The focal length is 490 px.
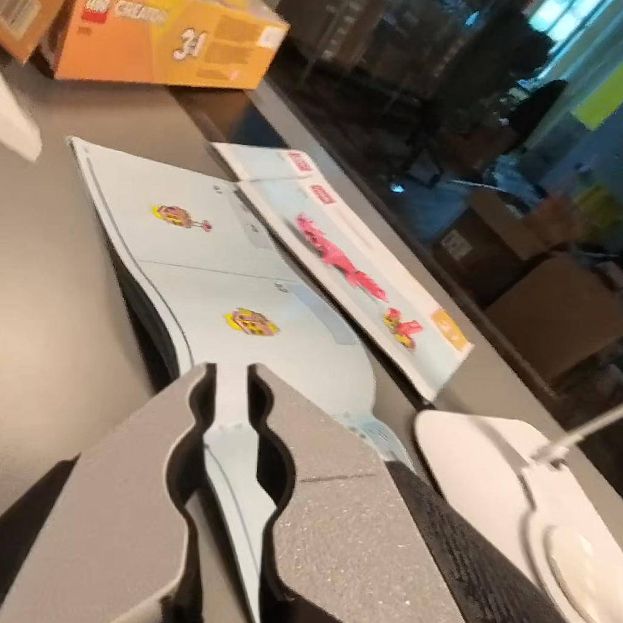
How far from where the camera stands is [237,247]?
0.31 meters

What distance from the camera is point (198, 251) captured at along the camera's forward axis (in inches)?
11.23

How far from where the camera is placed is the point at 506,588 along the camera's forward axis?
0.07 m

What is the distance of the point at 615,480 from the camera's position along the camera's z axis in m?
2.32

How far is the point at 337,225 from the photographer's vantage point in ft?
1.38

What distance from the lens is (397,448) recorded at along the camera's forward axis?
0.858 ft

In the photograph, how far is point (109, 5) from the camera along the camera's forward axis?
31.4 cm
